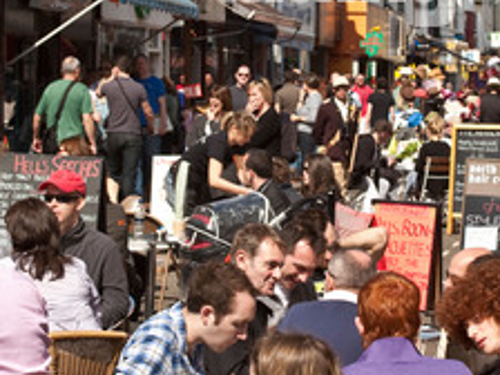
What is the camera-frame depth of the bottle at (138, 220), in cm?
1257.8
